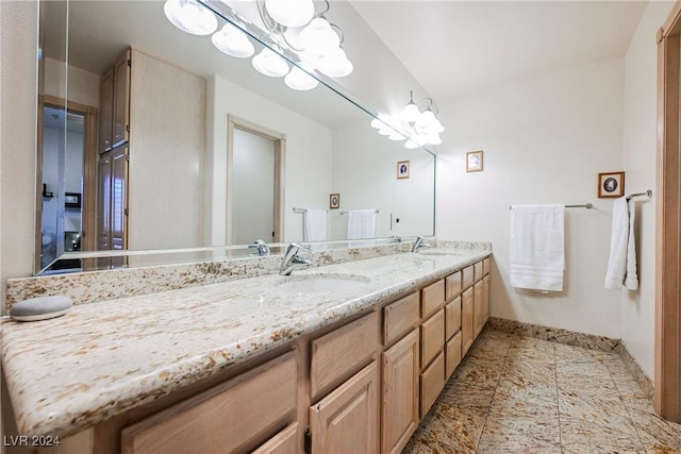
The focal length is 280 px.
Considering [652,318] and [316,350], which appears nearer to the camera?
[316,350]

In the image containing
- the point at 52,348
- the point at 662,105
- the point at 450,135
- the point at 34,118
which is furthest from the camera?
the point at 450,135

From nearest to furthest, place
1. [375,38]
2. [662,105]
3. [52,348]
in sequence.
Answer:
[52,348], [662,105], [375,38]

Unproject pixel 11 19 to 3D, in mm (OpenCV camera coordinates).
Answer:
(-690, -435, 590)

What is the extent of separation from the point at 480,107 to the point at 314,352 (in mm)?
2866

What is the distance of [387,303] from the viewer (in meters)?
0.99

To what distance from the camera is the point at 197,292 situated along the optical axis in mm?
839

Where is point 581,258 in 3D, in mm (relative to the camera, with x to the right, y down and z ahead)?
(1967, 261, 2299)

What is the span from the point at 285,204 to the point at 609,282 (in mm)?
2241

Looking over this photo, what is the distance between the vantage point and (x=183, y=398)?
1.47 ft

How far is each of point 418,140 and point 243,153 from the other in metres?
1.84

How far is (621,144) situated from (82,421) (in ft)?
10.4

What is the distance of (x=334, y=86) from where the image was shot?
1630 mm

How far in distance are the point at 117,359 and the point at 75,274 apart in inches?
17.4

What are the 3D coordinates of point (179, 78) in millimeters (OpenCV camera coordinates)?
(-550, -508, 960)

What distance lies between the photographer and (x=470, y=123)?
9.04 feet

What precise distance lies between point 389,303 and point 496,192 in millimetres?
2142

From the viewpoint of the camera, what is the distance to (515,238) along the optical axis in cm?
245

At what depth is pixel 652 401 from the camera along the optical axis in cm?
152

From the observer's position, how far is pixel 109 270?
76 cm

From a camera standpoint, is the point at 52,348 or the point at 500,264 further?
the point at 500,264

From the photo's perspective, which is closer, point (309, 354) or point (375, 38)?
point (309, 354)

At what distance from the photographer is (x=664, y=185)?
4.66 feet
